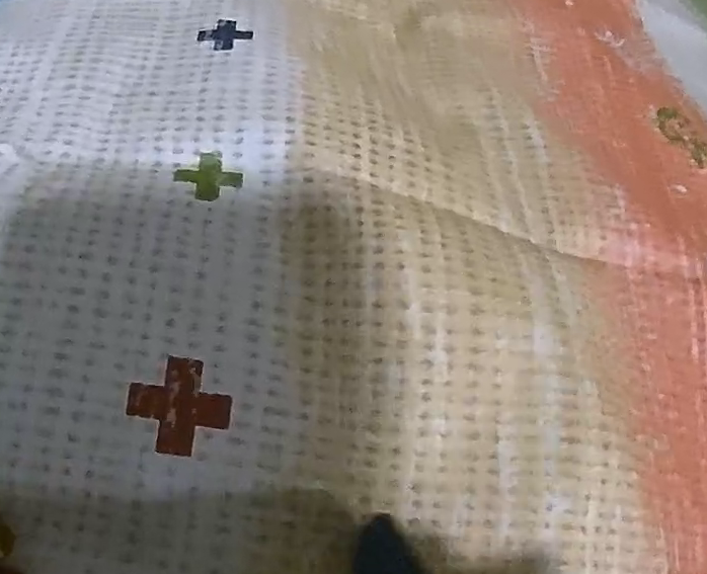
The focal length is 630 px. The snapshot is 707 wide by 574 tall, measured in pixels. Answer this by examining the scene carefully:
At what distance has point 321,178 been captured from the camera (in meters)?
0.153

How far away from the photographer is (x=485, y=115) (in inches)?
7.54

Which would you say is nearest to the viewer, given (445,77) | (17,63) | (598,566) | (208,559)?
(208,559)

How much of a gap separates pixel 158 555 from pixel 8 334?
0.054 meters

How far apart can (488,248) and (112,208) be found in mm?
92

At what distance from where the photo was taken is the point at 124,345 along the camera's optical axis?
0.117m

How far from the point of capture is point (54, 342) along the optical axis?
113mm

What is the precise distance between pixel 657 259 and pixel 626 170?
0.121ft

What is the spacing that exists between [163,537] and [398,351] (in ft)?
0.202

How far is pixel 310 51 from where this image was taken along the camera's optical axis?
0.186 meters

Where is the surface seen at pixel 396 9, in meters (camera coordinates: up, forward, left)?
(0.105, 0.222, -0.022)

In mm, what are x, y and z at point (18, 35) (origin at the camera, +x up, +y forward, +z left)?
(84, 165, 98)

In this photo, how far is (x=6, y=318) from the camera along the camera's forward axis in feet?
0.371

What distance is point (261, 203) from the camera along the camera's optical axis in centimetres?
14.4

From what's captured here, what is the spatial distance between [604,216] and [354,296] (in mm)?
93

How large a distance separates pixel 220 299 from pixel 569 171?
12.1 cm

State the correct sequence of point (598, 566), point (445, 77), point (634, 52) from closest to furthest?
point (598, 566) → point (445, 77) → point (634, 52)

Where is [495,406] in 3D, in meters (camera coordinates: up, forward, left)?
(-0.025, 0.133, -0.032)

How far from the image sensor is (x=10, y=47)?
0.529 ft

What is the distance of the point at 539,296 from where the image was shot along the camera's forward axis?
0.503ft

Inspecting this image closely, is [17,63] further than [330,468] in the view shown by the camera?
Yes

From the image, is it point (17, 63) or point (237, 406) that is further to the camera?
point (17, 63)
